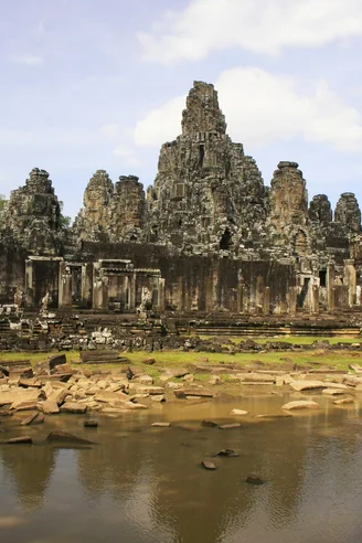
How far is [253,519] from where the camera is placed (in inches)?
170

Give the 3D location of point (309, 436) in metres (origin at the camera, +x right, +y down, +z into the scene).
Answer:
(1.60, 2.05, 6.99)

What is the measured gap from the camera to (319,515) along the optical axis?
445cm

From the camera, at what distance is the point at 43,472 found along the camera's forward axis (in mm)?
5290

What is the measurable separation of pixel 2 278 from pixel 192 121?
81.0 feet

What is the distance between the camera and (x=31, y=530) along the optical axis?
4007mm

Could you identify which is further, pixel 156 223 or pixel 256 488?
pixel 156 223

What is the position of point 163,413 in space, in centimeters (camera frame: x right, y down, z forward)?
(-25, 204, 803)

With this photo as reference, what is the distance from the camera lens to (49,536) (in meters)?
3.91

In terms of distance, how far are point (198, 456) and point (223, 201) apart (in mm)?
29110

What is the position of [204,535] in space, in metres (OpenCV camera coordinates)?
(0.17, 1.92, 4.03)

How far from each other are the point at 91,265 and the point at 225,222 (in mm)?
9165

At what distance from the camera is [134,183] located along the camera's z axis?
37.9 metres

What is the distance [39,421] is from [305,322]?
1580 cm

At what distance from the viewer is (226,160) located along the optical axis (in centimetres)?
4296

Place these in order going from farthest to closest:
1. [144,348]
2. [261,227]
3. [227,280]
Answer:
[261,227], [227,280], [144,348]

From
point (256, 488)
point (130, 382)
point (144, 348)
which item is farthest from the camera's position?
point (144, 348)

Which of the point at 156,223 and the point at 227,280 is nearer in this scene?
the point at 227,280

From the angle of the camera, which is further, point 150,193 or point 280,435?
point 150,193

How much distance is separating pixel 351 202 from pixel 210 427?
4451 centimetres

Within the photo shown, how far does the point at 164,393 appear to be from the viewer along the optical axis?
948cm

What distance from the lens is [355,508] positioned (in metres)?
4.63

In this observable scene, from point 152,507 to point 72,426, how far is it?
2.80 metres
